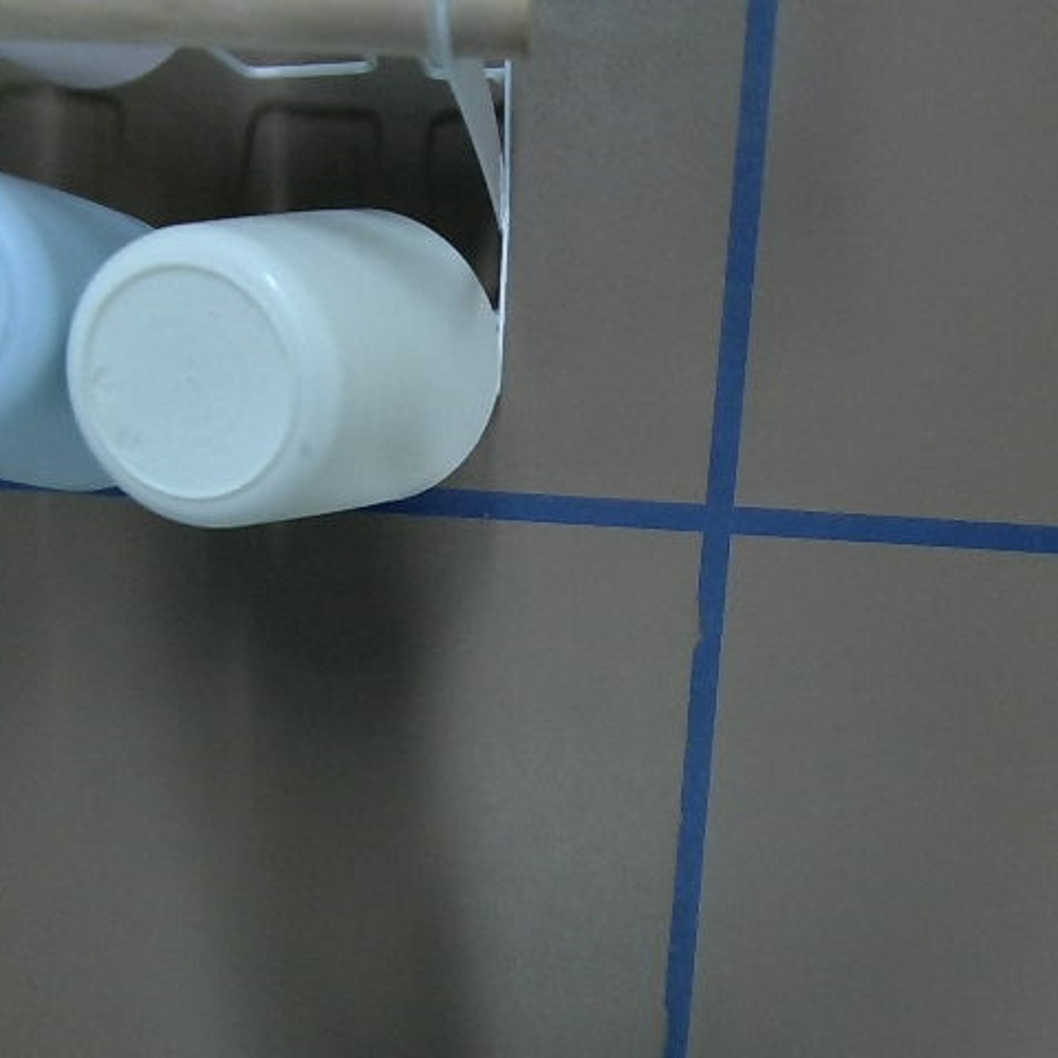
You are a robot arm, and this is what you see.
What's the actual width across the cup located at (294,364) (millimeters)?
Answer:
59 mm
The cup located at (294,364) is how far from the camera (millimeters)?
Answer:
Close to 189 mm.
